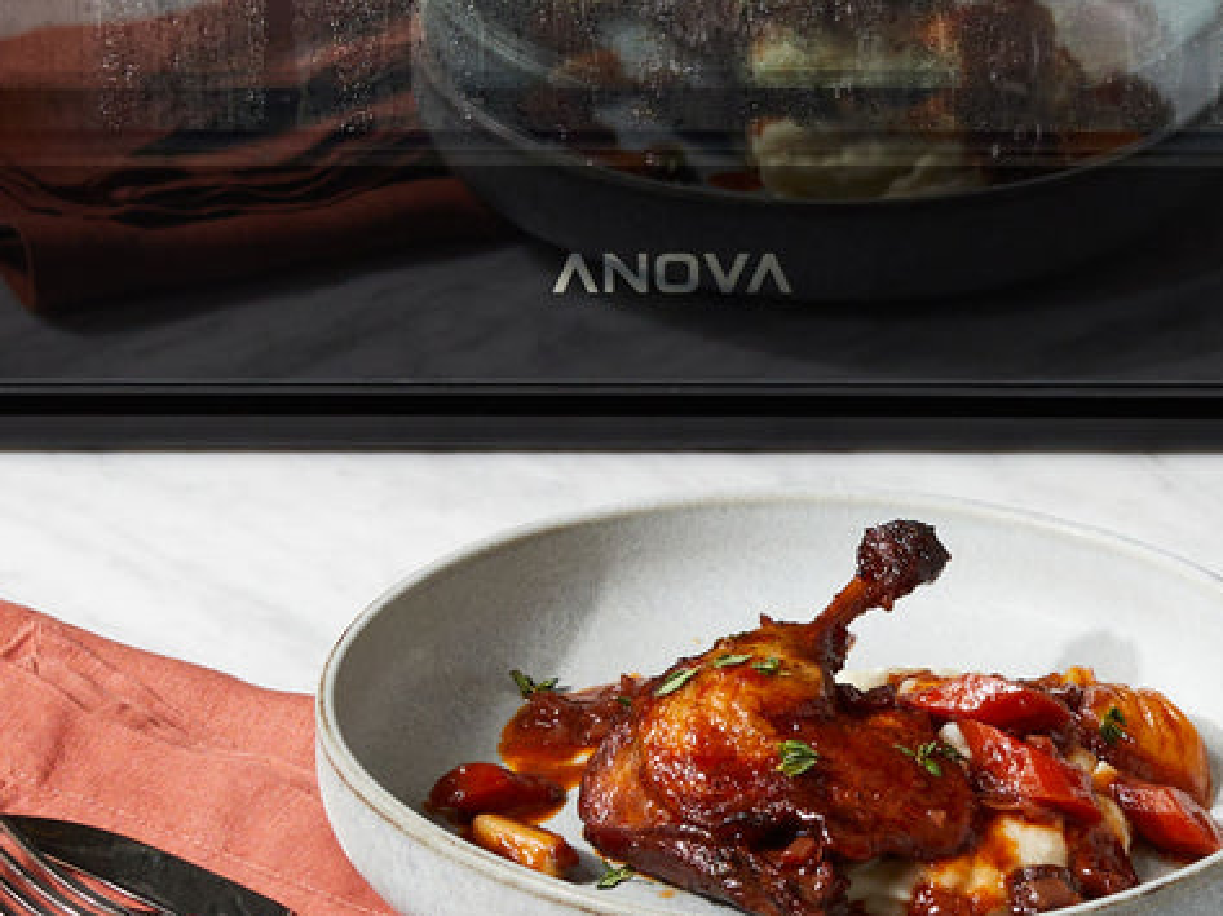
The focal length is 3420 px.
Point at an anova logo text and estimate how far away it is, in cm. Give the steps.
Pixel: (673, 272)
Edges: (559, 272), (784, 272)
Size in pixels = 784 − 559 = 225 px
Real size ≈ 6.8 cm
Distance = focal length × real size ÷ size in pixels = 3420 × 6.8 ÷ 225 = 103.4 cm
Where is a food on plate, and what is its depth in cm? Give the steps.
Pixel: (849, 777)
Edges: (453, 769), (1206, 785)
Size in pixels = √((1206 − 453)² + (785 − 769)²) = 753 px
Real size ≈ 16.8 cm
Distance = focal length × real size ÷ size in pixels = 3420 × 16.8 ÷ 753 = 76.3 cm
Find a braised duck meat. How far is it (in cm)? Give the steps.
Pixel: (782, 759)
Edges: (627, 862), (947, 557)
Size in pixels = √((947 − 627)² + (862 − 557)²) = 442 px
Real size ≈ 9.8 cm
Distance = focal length × real size ÷ size in pixels = 3420 × 9.8 ÷ 442 = 75.8 cm
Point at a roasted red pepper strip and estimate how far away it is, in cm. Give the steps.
Pixel: (986, 702)
Edges: (901, 689), (1069, 715)
Size in pixels = √((1069 − 901)² + (715 − 689)²) = 170 px
Real size ≈ 3.9 cm
Distance = focal length × real size ÷ size in pixels = 3420 × 3.9 ÷ 170 = 78.5 cm
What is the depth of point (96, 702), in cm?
88.7
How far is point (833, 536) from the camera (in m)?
0.92
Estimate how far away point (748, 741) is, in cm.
75.5
